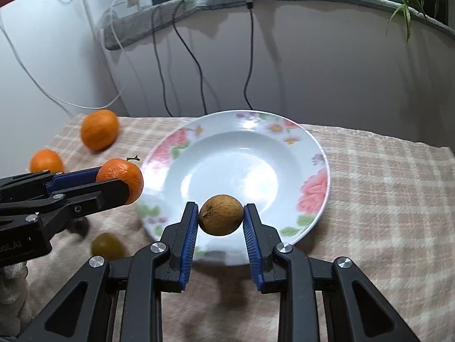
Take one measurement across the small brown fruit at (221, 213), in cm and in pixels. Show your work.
Actual size ≈ 2.4 cm
Edge pixels: (221, 194), (221, 235)
Size in the image = 235 - 194 = 41 px
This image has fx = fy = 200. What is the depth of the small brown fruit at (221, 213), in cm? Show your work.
Depth = focal length × actual size / size in the image = 200 × 2.4 / 41 = 11.7 cm
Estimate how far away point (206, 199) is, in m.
0.191
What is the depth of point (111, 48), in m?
0.443
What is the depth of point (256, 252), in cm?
7.7
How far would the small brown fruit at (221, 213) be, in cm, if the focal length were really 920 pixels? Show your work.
Depth = focal length × actual size / size in the image = 920 × 2.4 / 41 = 53.9 cm
